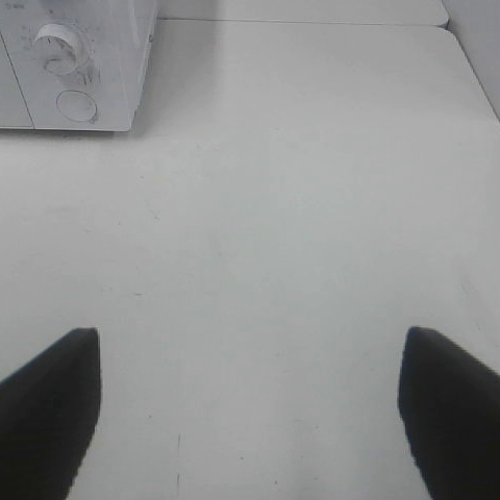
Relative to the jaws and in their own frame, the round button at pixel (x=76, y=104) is 16 centimetres left, 1 centimetre up and 40 centimetres forward.
